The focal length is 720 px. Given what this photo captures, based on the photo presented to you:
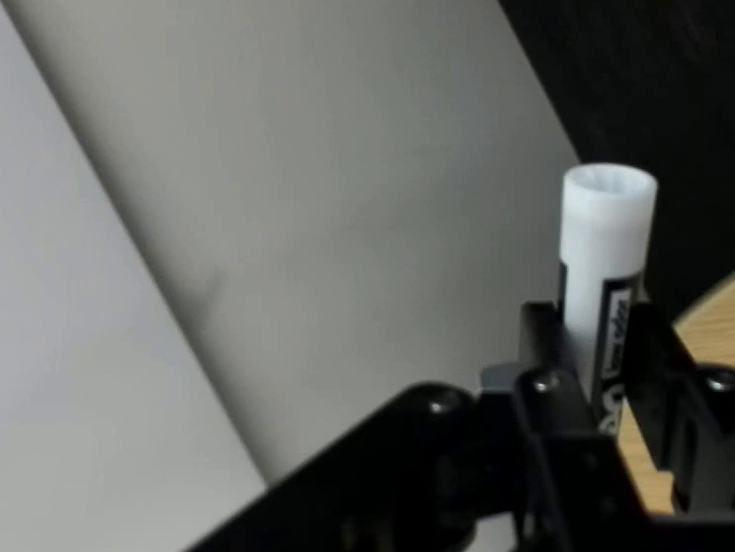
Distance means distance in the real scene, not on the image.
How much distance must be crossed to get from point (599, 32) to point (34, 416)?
982 millimetres

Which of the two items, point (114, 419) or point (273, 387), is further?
point (273, 387)

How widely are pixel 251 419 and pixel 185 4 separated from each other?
334 millimetres

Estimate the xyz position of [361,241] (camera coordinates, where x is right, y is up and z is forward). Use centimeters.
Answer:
(-0.5, 3.0, 64.4)

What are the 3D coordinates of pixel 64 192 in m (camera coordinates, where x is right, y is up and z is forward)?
(-0.177, 0.049, 0.455)

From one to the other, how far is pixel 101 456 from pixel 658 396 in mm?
352

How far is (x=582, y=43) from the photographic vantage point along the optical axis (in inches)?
43.68

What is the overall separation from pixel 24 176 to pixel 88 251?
2.11 inches

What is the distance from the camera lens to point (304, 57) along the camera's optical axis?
68.3 centimetres

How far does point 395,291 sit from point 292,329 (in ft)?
0.430

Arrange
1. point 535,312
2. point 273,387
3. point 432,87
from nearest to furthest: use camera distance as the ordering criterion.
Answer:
point 535,312
point 273,387
point 432,87

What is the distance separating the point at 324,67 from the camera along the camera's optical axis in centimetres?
70.1

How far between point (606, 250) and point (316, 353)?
1.422ft

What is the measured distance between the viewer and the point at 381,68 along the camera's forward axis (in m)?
0.773

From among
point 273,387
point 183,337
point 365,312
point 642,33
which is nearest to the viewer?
point 183,337

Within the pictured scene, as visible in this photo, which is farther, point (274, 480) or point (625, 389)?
point (274, 480)

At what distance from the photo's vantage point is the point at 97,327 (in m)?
0.438

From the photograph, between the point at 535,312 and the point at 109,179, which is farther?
the point at 109,179

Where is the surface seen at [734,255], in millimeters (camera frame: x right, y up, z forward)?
(571, 32, 1071)

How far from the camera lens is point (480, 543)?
613 millimetres

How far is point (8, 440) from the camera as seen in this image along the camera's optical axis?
38.7 centimetres

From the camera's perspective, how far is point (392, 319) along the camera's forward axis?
636 mm

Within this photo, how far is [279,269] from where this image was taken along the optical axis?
564mm
